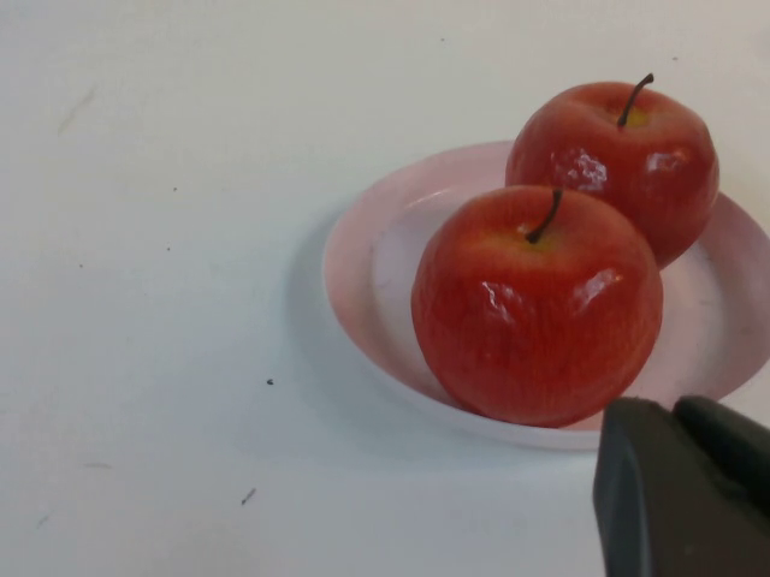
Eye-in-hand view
Is the measured width of the apple seen at [538, 287] above 1 inch? Return a boolean. Answer: True
To get to the pale pink plate seen at [712, 348] in this view, which way must the apple seen at [538, 287] slide, left or right? Answer: right
